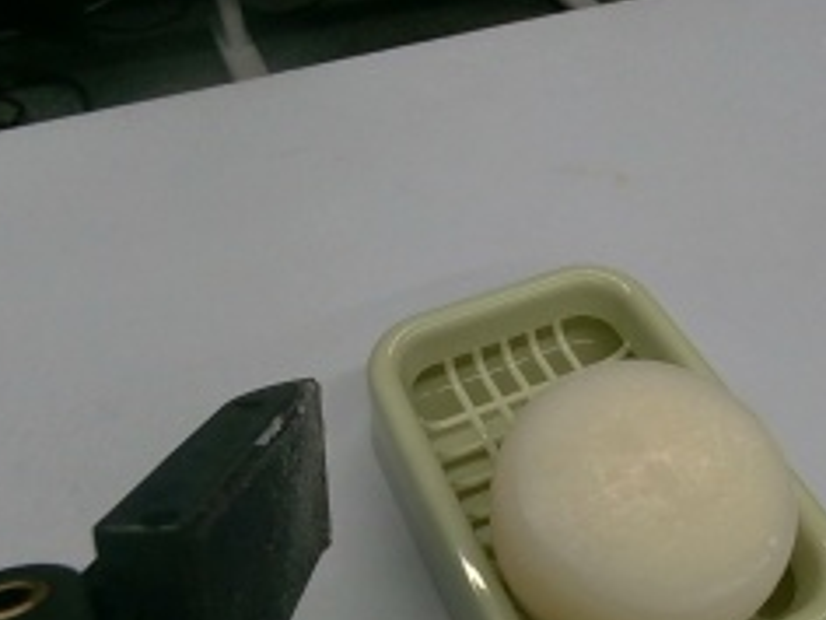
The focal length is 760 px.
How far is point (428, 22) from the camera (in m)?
1.59
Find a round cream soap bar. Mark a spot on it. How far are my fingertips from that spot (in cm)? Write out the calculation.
Where the fingertips would meet: pixel (587, 429), depth ~ 11.2 cm
Round cream soap bar: pixel (645, 499), depth ~ 15.6 cm
Forward = object depth - fingertip depth = 15.6 - 11.2 = 4.4 cm
Right of the fingertips ~ 1.6 cm
Down from the fingertips ~ 1.7 cm
Straight-line distance = sqrt(forward**2 + right**2 + down**2) = sqrt(4.4**2 + 1.6**2 + 1.7**2) = 5.0 cm
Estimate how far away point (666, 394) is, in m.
0.17
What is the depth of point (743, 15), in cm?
38.7
